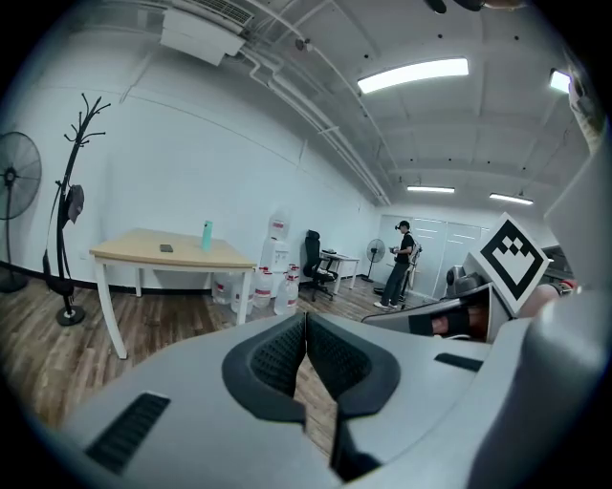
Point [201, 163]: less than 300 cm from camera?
yes
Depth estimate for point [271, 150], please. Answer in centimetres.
about 221.7 cm
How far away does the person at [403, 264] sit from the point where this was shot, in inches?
about 117.9 in
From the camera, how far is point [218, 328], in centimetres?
about 124.4 cm
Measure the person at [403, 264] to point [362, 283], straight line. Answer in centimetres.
about 228.0 cm
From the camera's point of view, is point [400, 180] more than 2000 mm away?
yes
